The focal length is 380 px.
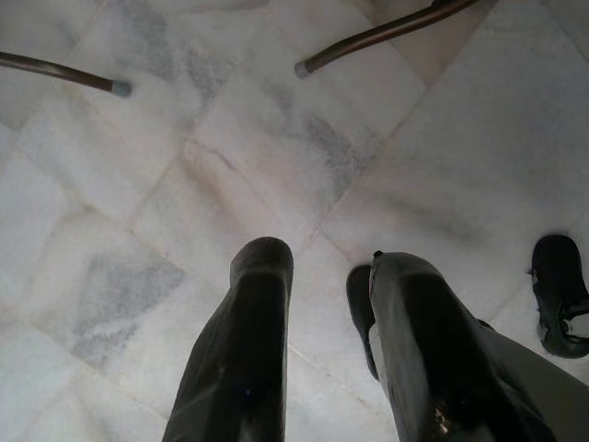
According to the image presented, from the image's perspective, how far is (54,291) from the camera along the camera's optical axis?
2.304 feet

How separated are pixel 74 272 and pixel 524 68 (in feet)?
2.881

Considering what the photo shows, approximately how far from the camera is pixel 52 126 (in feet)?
2.278

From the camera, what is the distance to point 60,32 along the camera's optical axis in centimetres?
69.5

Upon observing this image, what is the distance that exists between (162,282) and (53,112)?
376 millimetres

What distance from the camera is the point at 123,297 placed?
2.271 feet

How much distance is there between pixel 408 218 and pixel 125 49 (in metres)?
0.594

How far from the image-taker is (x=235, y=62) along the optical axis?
0.666 m

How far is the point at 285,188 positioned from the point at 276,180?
0.021 metres

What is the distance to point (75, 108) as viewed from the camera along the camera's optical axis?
2.267 feet

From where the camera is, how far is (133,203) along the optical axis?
68.4cm

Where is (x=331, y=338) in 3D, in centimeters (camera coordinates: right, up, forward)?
(5.8, -20.9, 65.7)

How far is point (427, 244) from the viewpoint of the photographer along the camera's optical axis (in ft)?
2.112

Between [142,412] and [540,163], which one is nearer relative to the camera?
[540,163]

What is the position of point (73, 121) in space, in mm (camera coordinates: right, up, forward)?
(-418, 182, 691)

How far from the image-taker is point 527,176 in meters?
0.628

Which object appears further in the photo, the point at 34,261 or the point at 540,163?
the point at 34,261

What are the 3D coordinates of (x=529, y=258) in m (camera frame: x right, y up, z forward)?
(0.392, -0.066, 0.632)

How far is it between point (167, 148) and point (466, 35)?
556mm

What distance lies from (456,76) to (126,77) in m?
0.585
